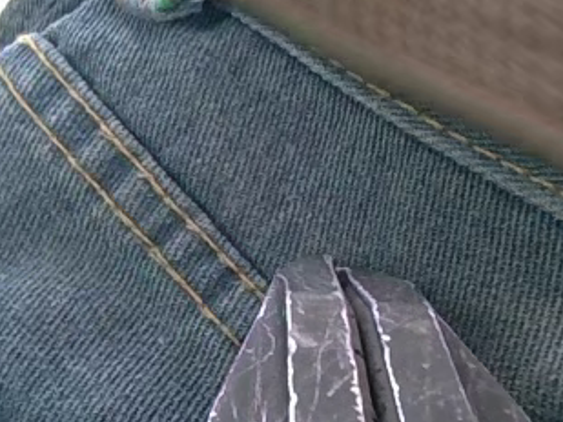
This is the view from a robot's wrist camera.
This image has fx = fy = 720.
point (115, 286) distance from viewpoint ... 4 in.
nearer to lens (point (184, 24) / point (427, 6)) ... Point (427, 6).
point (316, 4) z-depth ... 4 in.
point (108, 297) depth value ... 4 in.
